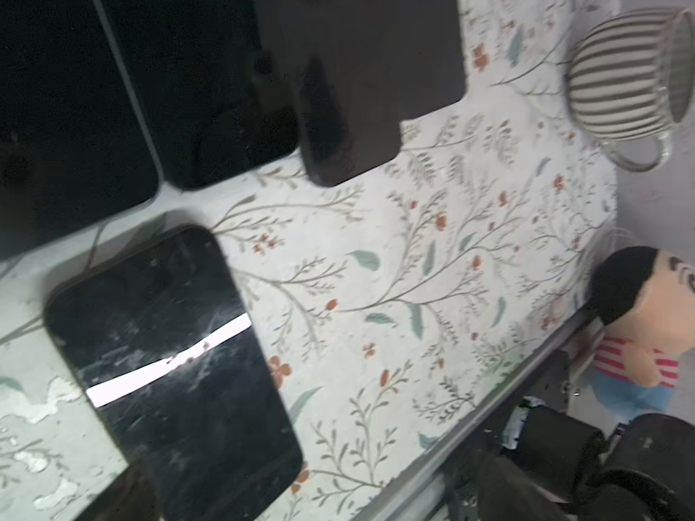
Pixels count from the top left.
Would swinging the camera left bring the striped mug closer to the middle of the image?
no

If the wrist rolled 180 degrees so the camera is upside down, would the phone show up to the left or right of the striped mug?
right

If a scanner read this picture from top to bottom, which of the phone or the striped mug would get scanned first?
the striped mug

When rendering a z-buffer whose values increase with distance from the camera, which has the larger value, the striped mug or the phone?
the striped mug

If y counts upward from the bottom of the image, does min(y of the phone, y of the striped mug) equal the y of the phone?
yes

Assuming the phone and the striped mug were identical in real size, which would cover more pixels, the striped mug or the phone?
the phone

